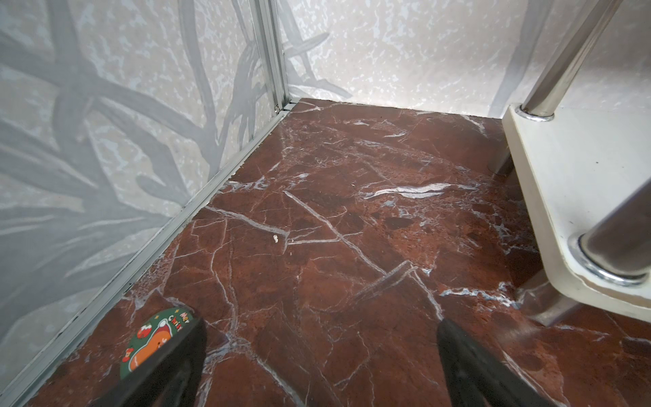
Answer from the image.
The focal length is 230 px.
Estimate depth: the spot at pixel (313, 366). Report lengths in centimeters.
15.3 centimeters.

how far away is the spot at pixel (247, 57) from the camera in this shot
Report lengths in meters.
0.390 meters.

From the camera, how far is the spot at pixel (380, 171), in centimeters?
28.1 centimeters.

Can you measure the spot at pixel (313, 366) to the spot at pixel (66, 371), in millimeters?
171 millimeters.

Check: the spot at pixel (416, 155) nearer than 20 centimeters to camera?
No.

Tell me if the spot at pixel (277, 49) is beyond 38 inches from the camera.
No.

